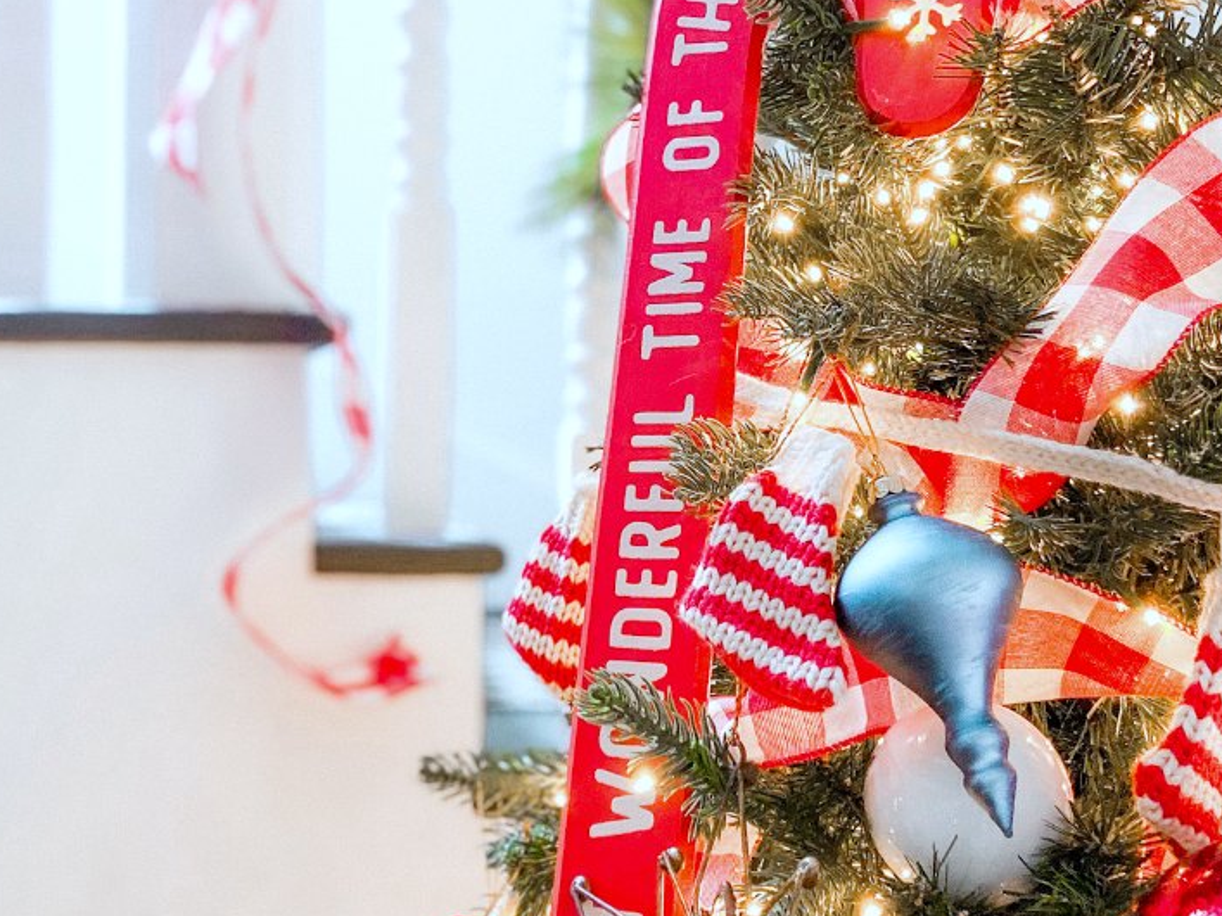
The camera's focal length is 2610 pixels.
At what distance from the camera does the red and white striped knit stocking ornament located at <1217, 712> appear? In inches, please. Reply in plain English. The camera sees the red and white striped knit stocking ornament located at <1217, 712> at a depth of 33.9 inches.
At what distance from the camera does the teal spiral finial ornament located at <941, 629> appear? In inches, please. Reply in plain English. The camera sees the teal spiral finial ornament located at <941, 629> at a depth of 33.4 inches.
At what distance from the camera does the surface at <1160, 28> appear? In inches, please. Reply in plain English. The camera sees the surface at <1160, 28> at a depth of 39.0 inches.
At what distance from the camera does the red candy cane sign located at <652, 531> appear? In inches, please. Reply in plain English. The camera sees the red candy cane sign located at <652, 531> at a depth of 39.4 inches.
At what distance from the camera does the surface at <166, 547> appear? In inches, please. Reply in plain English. The camera sees the surface at <166, 547> at a depth of 57.2 inches.
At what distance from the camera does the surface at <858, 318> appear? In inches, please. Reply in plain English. The camera sees the surface at <858, 318> at a depth of 37.2 inches.
